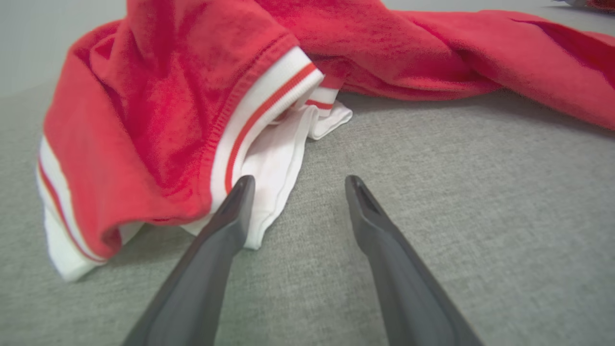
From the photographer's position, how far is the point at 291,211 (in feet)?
0.36

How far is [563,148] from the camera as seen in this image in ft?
0.40

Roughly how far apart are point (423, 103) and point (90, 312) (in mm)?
200

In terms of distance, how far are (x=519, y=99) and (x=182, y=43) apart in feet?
0.64

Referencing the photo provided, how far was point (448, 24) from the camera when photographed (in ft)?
0.41

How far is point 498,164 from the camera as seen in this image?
117 millimetres

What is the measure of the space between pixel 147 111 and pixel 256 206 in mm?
63

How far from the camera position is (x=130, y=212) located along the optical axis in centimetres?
7.2

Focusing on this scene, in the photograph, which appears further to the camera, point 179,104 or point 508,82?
point 508,82

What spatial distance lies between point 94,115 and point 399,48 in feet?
0.45

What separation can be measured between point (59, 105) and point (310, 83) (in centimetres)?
10.5

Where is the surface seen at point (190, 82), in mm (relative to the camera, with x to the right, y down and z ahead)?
(-51, -38, 103)

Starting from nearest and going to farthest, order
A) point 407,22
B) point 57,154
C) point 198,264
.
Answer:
1. point 198,264
2. point 57,154
3. point 407,22

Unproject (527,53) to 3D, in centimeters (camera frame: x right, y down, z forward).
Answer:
(12.2, -6.4, 12.3)

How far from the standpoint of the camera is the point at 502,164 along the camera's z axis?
117 millimetres

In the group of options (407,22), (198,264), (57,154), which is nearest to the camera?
(198,264)

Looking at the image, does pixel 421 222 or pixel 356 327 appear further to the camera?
pixel 421 222

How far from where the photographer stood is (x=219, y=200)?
10.5 cm

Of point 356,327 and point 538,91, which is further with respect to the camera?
point 538,91

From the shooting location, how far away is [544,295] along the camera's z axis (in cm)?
8.3

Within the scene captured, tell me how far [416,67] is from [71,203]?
0.17 m

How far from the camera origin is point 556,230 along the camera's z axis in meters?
0.10

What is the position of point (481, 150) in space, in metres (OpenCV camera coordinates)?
(0.094, -0.010, 0.124)
